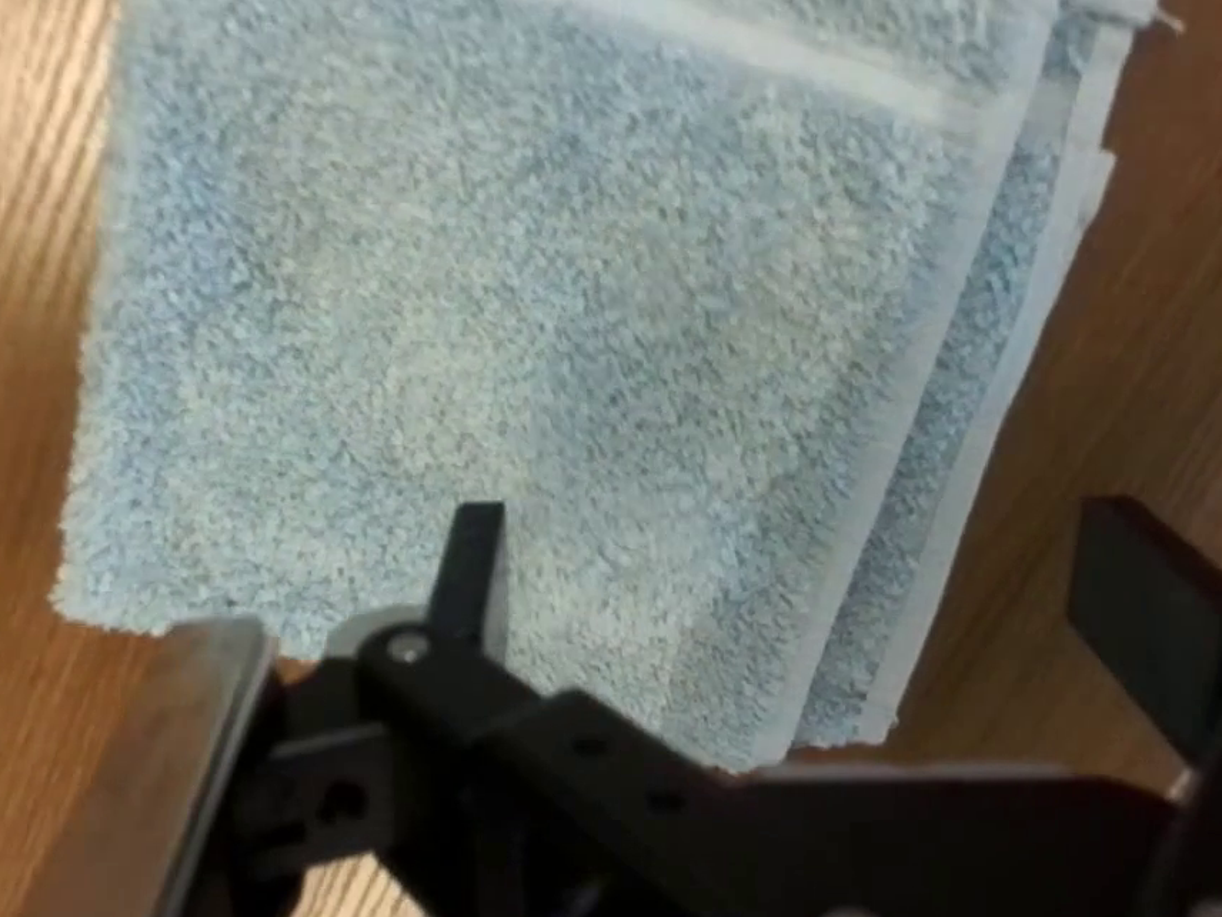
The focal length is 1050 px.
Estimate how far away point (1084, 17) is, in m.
0.193
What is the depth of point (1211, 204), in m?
0.213
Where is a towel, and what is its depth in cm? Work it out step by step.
Position in the image: (547, 193)
Edge pixels: (108, 170), (935, 356)
Size in pixels = √((935 - 108)² + (356 - 170)²) = 848 px
Physical size ≈ 16.1 cm
Depth = focal length × physical size / size in pixels = 1050 × 16.1 / 848 = 19.9 cm
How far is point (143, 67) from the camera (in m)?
0.182
